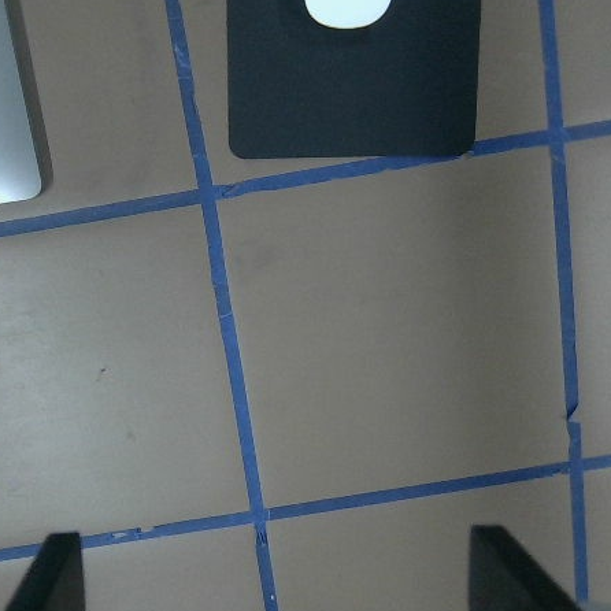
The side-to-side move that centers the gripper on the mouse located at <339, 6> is 2.3in right.
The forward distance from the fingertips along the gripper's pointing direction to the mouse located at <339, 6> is 10.4in.
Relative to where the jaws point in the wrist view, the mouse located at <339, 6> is 8.8in up.
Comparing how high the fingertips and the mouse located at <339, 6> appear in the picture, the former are lower.
